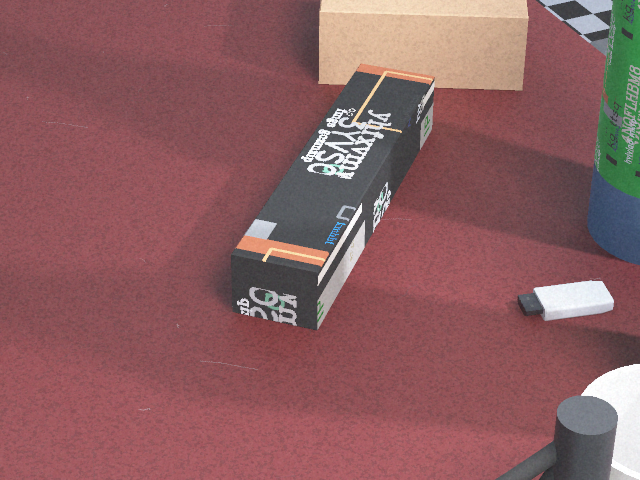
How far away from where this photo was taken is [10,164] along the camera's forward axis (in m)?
0.96

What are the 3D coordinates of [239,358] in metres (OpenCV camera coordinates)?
(-0.039, 0.057, 0.819)

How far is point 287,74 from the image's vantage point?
3.440ft

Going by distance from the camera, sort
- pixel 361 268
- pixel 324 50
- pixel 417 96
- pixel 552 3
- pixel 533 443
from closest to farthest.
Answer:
1. pixel 533 443
2. pixel 361 268
3. pixel 417 96
4. pixel 324 50
5. pixel 552 3

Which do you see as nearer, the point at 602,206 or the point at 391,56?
the point at 602,206

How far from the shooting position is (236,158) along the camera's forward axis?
968 millimetres

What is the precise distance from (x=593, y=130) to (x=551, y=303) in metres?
0.18

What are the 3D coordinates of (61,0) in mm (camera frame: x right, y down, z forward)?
(-171, -158, 1128)

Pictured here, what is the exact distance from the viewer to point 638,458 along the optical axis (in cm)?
68.4

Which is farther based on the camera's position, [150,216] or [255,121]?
[255,121]

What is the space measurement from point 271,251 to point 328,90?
22.7cm

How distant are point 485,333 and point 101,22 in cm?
39.3

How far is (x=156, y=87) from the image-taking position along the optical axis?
1.03 metres

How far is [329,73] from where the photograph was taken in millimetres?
1033

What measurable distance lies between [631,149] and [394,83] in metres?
0.17

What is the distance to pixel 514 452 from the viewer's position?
2.512ft

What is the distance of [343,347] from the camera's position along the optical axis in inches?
32.55

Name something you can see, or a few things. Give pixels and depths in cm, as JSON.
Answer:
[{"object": "plug", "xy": [567, 300], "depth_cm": 84.7}]
